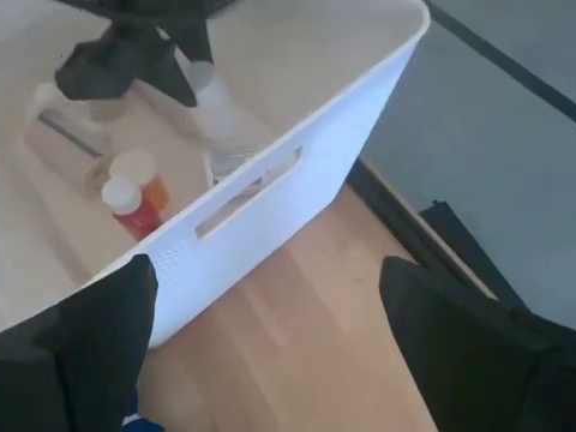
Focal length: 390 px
From the wrist camera's view, which side of the white cap seen at (121, 192) faces toward the gripper: right or left? Right.
If I add a logo on one half, which half keeps it off the white cap seen at (121, 192), left or right? Right.
